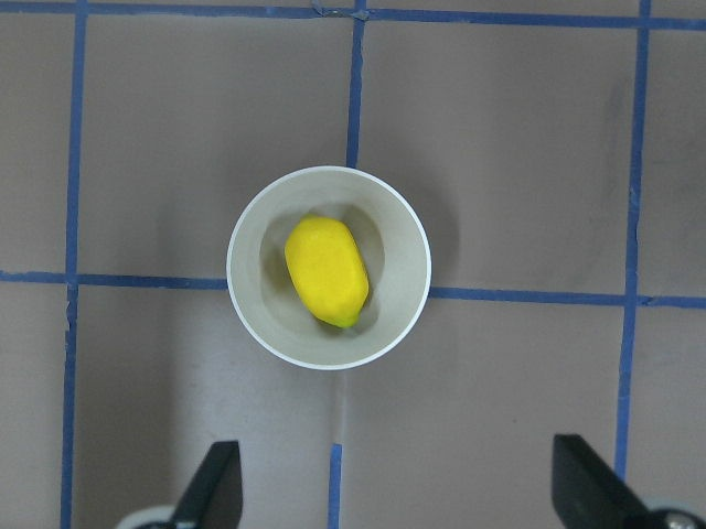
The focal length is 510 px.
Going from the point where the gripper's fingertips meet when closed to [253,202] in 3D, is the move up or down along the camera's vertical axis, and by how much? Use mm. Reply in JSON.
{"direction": "up", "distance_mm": 105}

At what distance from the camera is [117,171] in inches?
17.71

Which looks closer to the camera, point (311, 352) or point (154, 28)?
point (311, 352)

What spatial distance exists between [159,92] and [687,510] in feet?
1.922

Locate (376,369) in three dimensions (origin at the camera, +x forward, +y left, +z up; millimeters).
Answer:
(447, -20, -91)

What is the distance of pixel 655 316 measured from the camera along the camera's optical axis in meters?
0.437

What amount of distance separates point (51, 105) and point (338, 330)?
32.0 cm

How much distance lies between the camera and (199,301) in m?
0.451

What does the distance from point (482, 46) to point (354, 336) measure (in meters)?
0.268

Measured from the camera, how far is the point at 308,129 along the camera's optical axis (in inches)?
17.42

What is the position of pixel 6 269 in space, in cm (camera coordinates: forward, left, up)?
(45.5, 31.1, -0.3)

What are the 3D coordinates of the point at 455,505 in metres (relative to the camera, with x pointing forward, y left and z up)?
(0.447, -0.088, -0.209)

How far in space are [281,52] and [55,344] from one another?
0.326 meters

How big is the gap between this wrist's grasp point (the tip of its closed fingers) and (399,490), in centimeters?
32.0

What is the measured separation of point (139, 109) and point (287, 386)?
0.274 m

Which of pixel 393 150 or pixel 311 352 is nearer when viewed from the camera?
pixel 311 352

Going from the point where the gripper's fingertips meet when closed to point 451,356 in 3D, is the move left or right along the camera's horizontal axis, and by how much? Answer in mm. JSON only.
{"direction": "right", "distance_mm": 72}

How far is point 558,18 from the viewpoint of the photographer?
0.432 m

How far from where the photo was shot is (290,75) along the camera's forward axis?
44.1 cm

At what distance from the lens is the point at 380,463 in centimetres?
44.8

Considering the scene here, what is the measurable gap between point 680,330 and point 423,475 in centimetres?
25.4

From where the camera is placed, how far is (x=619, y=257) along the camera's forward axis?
0.437 meters

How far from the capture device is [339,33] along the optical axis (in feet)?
1.437

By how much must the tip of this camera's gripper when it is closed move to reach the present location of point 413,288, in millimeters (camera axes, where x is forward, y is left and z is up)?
(231, -33, 41)
